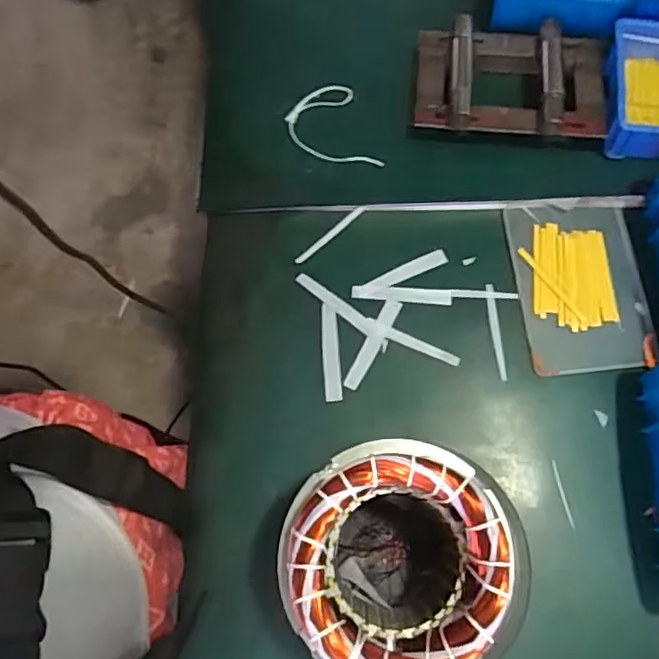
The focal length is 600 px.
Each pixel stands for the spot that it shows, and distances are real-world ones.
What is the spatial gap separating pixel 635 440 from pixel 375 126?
1.349 ft

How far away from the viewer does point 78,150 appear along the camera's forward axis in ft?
5.477

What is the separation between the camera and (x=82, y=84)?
186.6 cm

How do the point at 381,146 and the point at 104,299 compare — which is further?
the point at 104,299

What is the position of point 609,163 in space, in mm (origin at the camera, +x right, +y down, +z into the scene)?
(295, -175, 608)

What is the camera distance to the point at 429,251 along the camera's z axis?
605 millimetres

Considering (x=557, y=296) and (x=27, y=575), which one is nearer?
(x=27, y=575)

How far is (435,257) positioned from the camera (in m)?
0.604

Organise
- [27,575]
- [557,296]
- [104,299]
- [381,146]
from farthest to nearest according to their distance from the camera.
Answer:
[104,299], [381,146], [557,296], [27,575]

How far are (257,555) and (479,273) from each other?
33.8cm

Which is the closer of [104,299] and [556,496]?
[556,496]

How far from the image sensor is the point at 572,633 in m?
0.506

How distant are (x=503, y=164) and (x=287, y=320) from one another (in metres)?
0.280

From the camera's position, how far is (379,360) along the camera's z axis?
0.576 m

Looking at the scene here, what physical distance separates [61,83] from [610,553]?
6.490ft

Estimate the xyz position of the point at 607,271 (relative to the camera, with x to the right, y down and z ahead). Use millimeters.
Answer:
(277, -58, 579)

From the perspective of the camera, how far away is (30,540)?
0.282 meters

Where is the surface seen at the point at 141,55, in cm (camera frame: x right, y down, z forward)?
(-55.3, -81.1, 177.9)

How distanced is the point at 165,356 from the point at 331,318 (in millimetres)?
964

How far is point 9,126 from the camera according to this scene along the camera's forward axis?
5.570 ft

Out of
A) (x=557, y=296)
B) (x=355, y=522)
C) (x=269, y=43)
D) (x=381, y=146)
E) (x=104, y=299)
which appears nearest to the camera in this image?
(x=355, y=522)

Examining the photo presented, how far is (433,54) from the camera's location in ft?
2.104

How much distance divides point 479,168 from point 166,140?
1220 millimetres
